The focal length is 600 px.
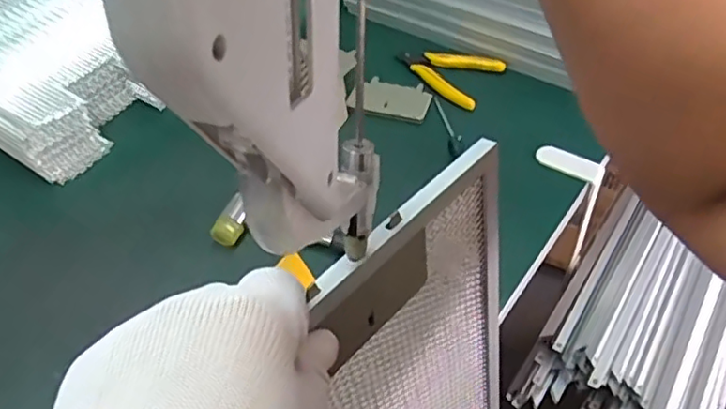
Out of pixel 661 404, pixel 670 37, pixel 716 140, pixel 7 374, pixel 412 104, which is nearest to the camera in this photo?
pixel 670 37

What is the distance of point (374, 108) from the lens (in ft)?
2.115

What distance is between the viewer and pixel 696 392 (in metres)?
0.539

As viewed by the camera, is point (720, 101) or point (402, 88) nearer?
point (720, 101)

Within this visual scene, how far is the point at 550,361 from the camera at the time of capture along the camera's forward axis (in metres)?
0.615

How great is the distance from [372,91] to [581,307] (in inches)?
12.16

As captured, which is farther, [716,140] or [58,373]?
[58,373]

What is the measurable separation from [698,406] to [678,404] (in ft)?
0.053

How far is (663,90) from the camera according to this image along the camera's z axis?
0.223 metres

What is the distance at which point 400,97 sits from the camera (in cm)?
64.6

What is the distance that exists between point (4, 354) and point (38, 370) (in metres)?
0.031

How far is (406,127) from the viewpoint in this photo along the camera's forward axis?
625 millimetres

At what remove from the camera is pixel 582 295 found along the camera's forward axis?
585 mm

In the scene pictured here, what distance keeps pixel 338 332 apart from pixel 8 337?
0.390 meters

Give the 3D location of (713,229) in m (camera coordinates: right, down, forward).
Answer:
(0.155, 0.011, 0.267)

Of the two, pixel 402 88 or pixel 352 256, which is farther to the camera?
pixel 402 88

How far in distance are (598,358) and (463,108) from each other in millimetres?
280

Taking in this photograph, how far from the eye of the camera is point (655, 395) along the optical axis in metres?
0.558

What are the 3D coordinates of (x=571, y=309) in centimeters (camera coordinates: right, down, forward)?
(20.5, 10.3, 59.4)

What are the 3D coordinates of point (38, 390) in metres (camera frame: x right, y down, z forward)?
(-0.266, 0.153, 0.496)

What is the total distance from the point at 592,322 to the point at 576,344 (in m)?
0.030

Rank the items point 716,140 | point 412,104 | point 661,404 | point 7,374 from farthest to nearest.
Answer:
point 412,104, point 661,404, point 7,374, point 716,140

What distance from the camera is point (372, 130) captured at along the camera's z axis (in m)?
0.630
